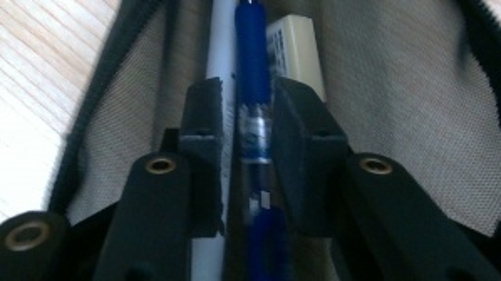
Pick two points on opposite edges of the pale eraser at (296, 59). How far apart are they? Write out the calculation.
Actual size ≈ 1.5 cm
Opposite edges: (272, 64), (317, 56)
Size in the image = √((317 − 272)² + (64 − 56)²) = 46 px
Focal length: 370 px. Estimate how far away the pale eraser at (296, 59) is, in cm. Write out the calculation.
Depth = focal length × actual size ÷ size in the image = 370 × 1.5 ÷ 46 = 12.1 cm
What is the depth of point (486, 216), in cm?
13.3
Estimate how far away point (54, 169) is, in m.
0.14
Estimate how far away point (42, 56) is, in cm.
15.5
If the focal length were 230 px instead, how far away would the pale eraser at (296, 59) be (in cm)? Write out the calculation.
Depth = focal length × actual size ÷ size in the image = 230 × 1.5 ÷ 46 = 7.5 cm
